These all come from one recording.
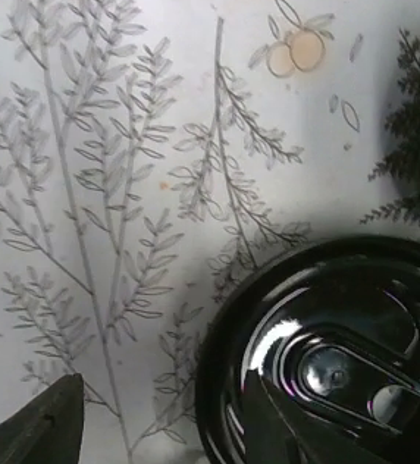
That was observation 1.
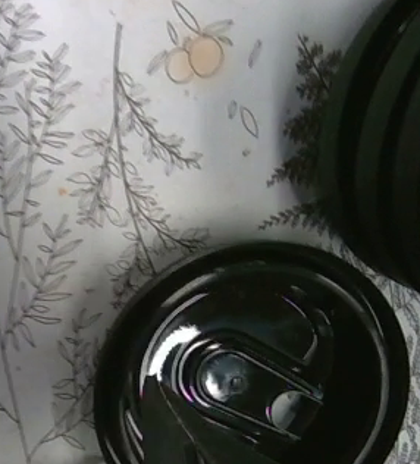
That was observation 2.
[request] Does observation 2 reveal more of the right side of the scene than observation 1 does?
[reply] Yes.
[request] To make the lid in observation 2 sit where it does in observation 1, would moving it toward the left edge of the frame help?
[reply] No.
